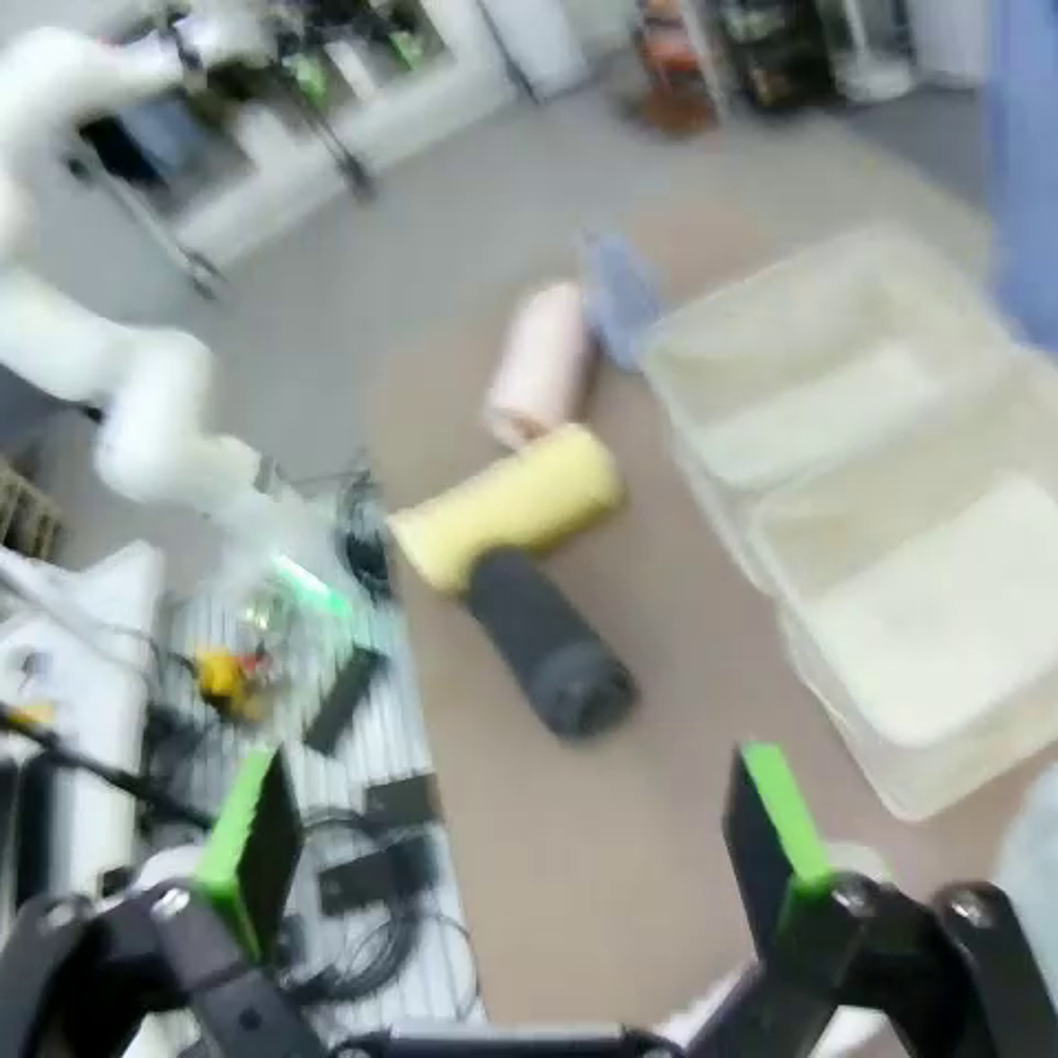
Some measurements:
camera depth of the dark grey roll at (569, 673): 620 mm
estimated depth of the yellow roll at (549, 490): 760 mm
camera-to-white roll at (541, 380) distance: 851 mm
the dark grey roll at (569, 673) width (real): 73 mm
